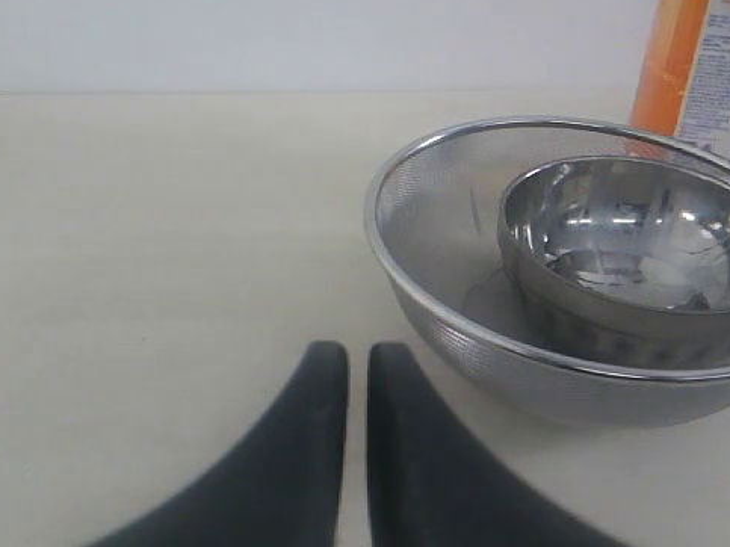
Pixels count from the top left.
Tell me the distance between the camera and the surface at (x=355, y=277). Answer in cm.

44

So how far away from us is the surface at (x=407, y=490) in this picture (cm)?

8

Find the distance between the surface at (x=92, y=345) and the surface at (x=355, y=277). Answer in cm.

15

